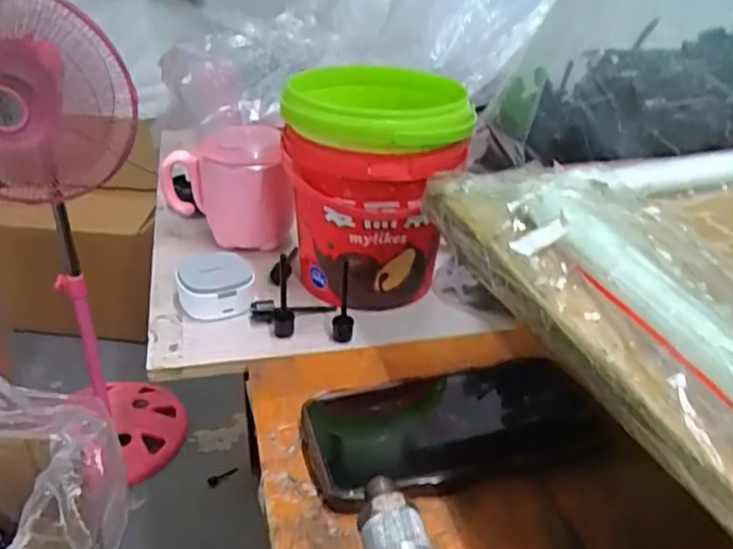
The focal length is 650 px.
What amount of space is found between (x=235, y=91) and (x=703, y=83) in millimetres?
384

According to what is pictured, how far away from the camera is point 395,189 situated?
0.430 meters

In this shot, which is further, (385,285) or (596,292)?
(385,285)

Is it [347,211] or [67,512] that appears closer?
[347,211]

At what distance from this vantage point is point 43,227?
144.7 centimetres

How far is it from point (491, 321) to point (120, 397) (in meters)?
1.124

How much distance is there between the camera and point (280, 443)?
1.187 ft

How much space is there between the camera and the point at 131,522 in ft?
3.855

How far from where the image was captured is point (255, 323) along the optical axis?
47.0 centimetres

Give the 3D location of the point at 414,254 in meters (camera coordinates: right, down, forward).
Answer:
(0.035, -0.014, 0.470)

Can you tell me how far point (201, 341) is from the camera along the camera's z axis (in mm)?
442

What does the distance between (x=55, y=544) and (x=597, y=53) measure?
2.096ft

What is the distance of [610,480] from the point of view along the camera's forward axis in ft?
1.157

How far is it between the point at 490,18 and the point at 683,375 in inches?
16.43

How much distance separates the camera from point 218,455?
1303 mm

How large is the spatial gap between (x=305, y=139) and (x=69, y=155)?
0.645 m

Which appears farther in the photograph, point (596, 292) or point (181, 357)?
point (181, 357)

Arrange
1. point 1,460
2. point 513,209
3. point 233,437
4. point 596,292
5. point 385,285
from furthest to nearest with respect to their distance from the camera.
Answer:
point 233,437
point 1,460
point 385,285
point 513,209
point 596,292

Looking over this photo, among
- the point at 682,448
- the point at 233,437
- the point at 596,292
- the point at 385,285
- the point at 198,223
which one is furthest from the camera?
the point at 233,437

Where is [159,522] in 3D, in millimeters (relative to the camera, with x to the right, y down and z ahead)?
(-378, 453, 1183)

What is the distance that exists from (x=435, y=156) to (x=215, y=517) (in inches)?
38.87

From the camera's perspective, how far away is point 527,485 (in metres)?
0.343

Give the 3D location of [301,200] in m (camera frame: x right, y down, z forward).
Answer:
(-0.045, -0.052, 0.455)
